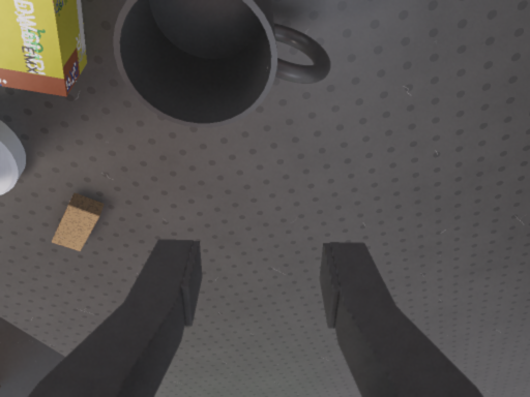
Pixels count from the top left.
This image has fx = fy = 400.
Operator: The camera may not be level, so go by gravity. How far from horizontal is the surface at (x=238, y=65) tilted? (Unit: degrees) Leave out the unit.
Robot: 90
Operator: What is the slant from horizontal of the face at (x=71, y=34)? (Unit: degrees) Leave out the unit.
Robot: 90
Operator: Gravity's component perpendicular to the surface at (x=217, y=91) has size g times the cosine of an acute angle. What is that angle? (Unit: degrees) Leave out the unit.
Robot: 90
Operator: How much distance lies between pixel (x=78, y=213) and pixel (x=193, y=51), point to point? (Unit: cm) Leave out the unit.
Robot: 19.1
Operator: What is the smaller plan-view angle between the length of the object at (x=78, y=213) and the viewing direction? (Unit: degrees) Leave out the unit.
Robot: 35
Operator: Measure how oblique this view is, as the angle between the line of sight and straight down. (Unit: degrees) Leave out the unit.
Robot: 45
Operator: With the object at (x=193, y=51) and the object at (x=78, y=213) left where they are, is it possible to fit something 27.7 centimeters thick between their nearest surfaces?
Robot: Nope
